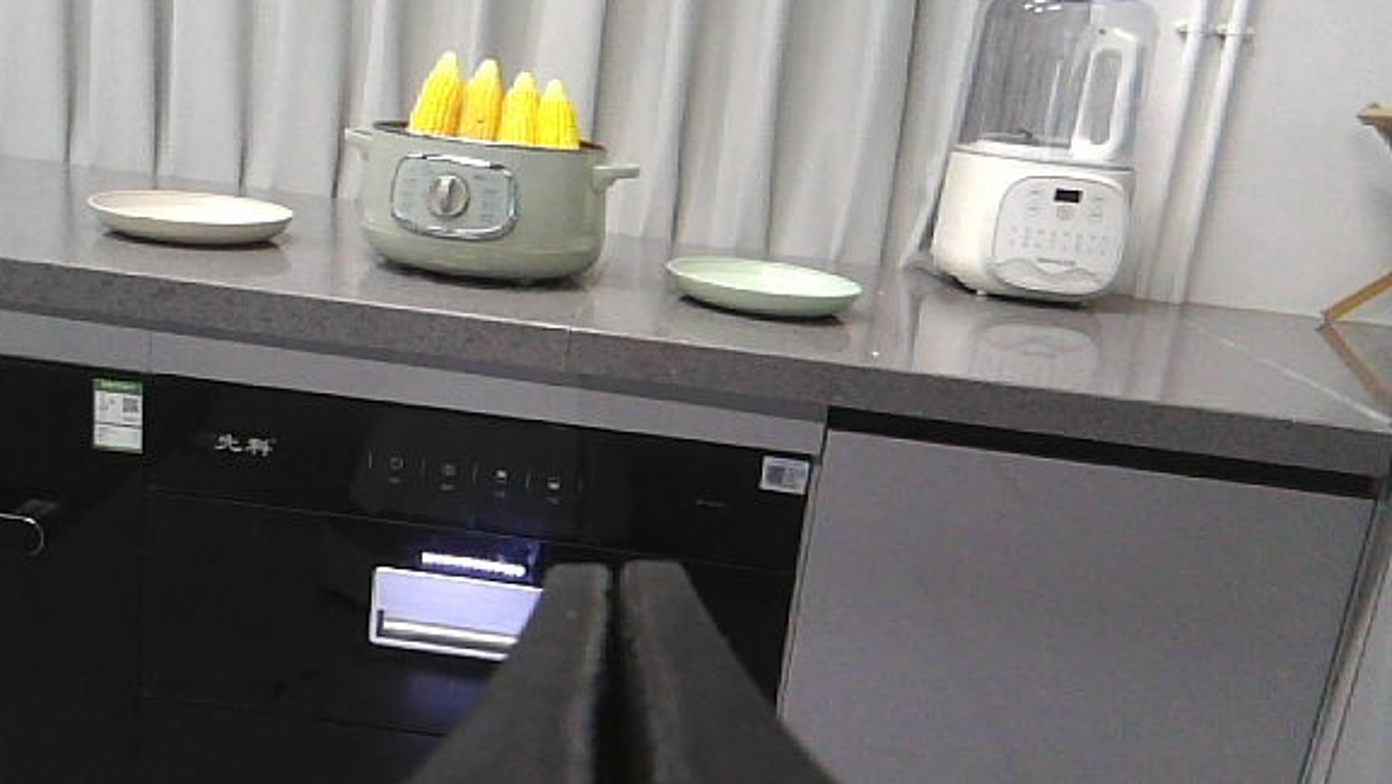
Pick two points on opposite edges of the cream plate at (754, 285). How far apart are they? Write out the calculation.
Actual span ≈ 17.6 cm
Endpoints: (673, 276), (855, 298)
Span in pixels = √((855 - 673)² + (298 - 276)²) = 183 px
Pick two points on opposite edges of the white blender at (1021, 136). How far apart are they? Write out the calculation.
Actual span ≈ 20.9 cm
Endpoints: (961, 128), (1131, 151)
Span in pixels = √((1131 - 961)² + (151 - 128)²) = 172 px
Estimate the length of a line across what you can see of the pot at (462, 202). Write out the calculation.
Actual span ≈ 23.3 cm
Endpoints: (364, 192), (604, 217)
Span in pixels = √((604 - 364)² + (217 - 192)²) = 241 px
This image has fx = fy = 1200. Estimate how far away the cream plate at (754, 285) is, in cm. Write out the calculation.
Depth = focal length · actual span / span in pixels = 1200 · 17.6 / 183 = 115.4 cm
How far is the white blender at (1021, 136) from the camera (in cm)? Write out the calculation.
Depth = focal length · actual span / span in pixels = 1200 · 20.9 / 172 = 145.8 cm
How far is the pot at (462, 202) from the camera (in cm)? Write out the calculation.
Depth = focal length · actual span / span in pixels = 1200 · 23.3 / 241 = 116.0 cm
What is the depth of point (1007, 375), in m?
1.031
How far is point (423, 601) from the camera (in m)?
1.097
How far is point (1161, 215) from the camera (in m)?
1.580
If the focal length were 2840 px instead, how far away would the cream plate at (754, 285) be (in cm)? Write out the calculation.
Depth = focal length · actual span / span in pixels = 2840 · 17.6 / 183 = 273.1 cm
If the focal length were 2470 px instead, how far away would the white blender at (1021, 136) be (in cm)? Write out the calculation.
Depth = focal length · actual span / span in pixels = 2470 · 20.9 / 172 = 300.1 cm
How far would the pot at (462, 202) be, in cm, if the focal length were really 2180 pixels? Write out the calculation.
Depth = focal length · actual span / span in pixels = 2180 · 23.3 / 241 = 210.8 cm
